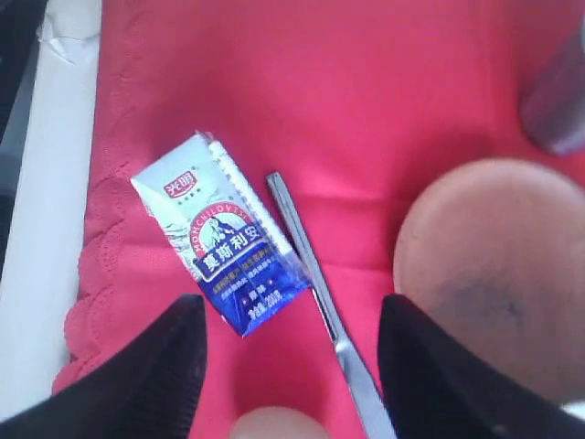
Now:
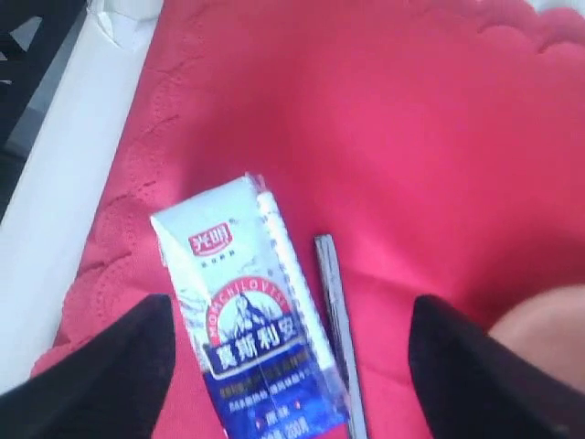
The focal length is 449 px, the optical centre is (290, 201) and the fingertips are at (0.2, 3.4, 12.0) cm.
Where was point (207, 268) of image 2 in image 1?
[183, 204]
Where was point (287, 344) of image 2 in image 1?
[253, 242]
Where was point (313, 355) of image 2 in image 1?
[275, 247]
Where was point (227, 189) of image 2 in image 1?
[184, 147]
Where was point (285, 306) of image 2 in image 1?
[247, 219]
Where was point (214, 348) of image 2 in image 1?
[201, 260]
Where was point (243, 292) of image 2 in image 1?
[213, 215]
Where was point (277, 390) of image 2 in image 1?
[253, 275]
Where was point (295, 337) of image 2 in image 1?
[259, 238]
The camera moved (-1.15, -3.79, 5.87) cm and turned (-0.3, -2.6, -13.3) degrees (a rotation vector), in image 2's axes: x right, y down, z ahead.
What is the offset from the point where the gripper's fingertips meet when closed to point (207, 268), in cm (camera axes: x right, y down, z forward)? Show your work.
Match in image 1: (183, 204)
Lens distortion: small
Corrected for the turn = (183, 204) rotated by (0.3, 2.6, 13.3) degrees = (207, 180)
Parallax in y = 180 − 268 = -88 px
Pixels from centre = 180 − 201 = -21 px
Depth = (focal length × move down − pixels from centre × move ahead) / parallax = (449 × (-3.79) − (-21) × 5.87) / (-88) = (-1701.71 − (-123.27)) / (-88) = -1578.44 / (-88) = 17.9 cm
Right of the camera = (x − centre x) × depth / focal length = (207 − 290) × 17.9 / 449 = -3.3 cm
Down from the camera = (y − centre y) × depth / focal length = (268 − 201) × 17.9 / 449 = 2.7 cm
From the fingertips = (right, down, depth) − fingertips = (-3.3, 2.7, 17.9) − (0.2, 3.4, 12.0) = (-3.5, -0.7, 5.9) cm
Would the fingertips close on that exact spot? no
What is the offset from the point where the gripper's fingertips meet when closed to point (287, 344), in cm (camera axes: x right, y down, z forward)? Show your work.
Match in image 1: (253, 242)
Lens distortion: small
Corrected for the turn = (253, 242) rotated by (0.3, 2.6, 13.3) degrees = (265, 232)
Parallax in y = 232 − 344 = -112 px
Pixels from centre = 232 − 201 = 31 px
Depth = (focal length × move down − pixels from centre × move ahead) / parallax = (449 × (-3.79) − 31 × 5.87) / (-112) = (-1701.71 − 181.97) / (-112) = -1883.68 / (-112) = 16.8 cm
Right of the camera = (x − centre x) × depth / focal length = (287 − 290) × 16.8 / 449 = -0.1 cm
Down from the camera = (y − centre y) × depth / focal length = (344 − 201) × 16.8 / 449 = 5.4 cm
From the fingertips = (right, down, depth) − fingertips = (-0.1, 5.4, 16.8) − (0.2, 3.4, 12.0) = (-0.3, 2.0, 4.8) cm
Would the fingertips close on that exact spot? no
